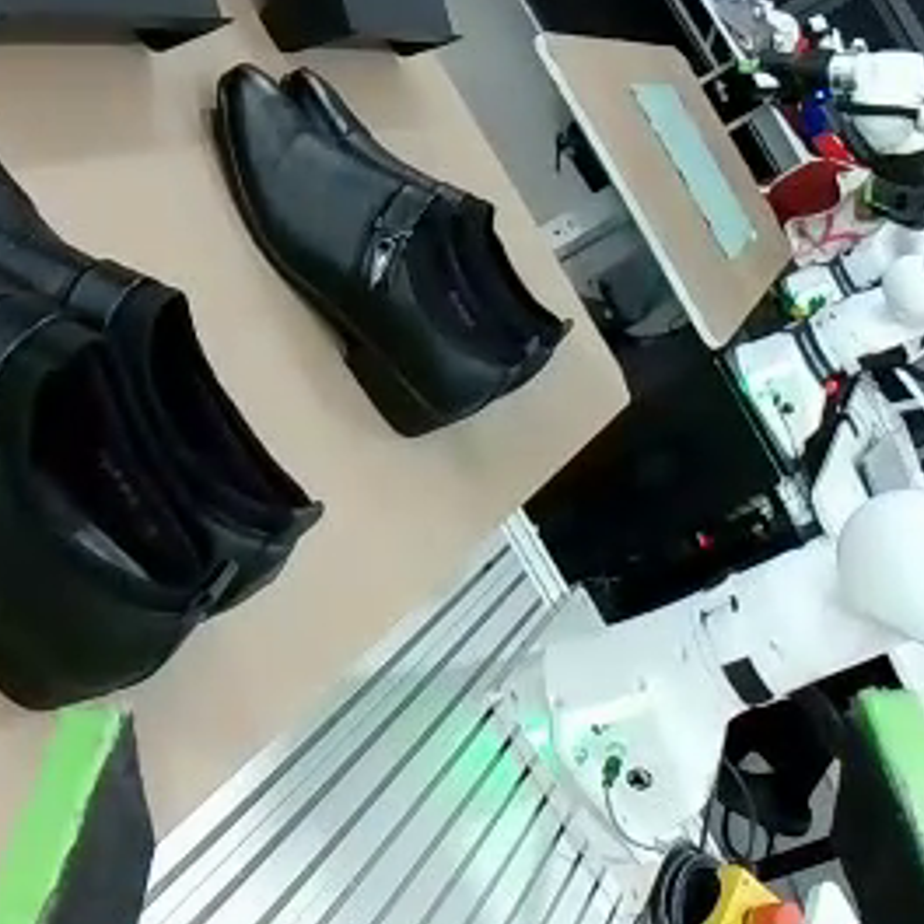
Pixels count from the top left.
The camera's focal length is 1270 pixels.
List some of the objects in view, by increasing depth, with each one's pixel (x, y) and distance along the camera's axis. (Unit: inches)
- black leather shoe: [365, 246]; 30.3 in
- black leather shoe: [519, 327]; 32.9 in

